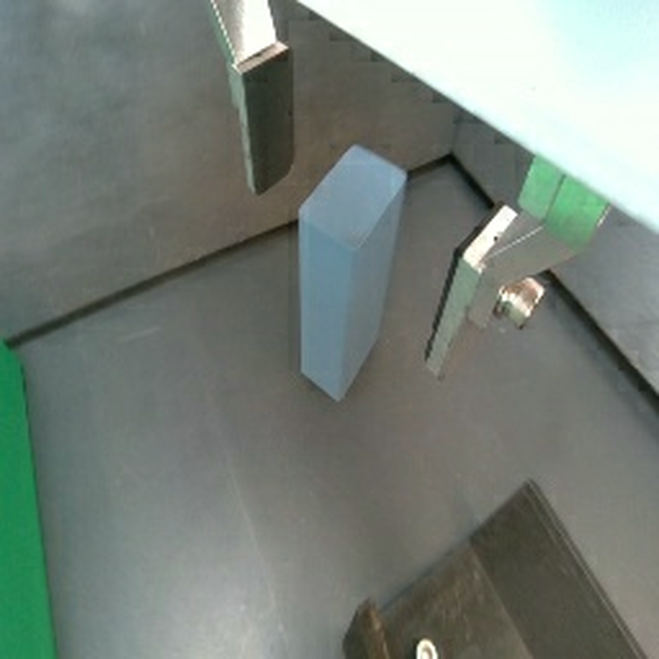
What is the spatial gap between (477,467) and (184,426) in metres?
0.18

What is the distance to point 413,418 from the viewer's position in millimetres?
249

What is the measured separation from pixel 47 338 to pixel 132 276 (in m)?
0.06

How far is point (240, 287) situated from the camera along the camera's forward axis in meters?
0.29

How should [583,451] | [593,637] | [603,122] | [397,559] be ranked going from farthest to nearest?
[583,451], [397,559], [593,637], [603,122]

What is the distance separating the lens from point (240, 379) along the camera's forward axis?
258mm

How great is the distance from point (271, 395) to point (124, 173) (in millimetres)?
149

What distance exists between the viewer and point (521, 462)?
23.9 cm

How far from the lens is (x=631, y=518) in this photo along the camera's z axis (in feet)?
0.74

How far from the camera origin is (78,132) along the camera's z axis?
256 millimetres

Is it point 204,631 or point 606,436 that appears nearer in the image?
point 204,631

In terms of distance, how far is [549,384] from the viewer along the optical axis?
263 mm

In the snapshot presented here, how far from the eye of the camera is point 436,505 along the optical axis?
0.740 feet

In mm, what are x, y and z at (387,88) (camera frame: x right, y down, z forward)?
(54, -149, 327)

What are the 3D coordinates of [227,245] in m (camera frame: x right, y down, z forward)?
(-0.070, -0.048, 0.300)

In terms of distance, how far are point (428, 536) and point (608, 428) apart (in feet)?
0.43

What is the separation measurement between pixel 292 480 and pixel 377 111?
229mm

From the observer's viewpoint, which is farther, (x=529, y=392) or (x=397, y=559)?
(x=529, y=392)

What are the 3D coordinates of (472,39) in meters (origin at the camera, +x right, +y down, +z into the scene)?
(0.026, -0.037, 0.068)

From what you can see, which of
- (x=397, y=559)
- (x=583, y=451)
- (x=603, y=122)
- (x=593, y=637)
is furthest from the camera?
(x=583, y=451)

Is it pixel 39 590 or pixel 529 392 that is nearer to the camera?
pixel 39 590

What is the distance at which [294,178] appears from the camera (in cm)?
31.1

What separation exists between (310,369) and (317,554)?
0.08 m
